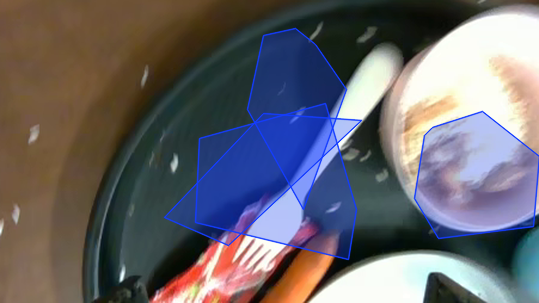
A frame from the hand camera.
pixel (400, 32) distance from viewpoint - 0.236 meters.
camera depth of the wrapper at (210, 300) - 0.245 meters.
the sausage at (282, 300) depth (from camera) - 0.241 meters.
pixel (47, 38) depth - 0.217 meters.
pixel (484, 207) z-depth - 0.229 meters.
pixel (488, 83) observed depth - 0.232 meters.
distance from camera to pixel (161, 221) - 0.239 meters.
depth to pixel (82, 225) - 0.238 meters.
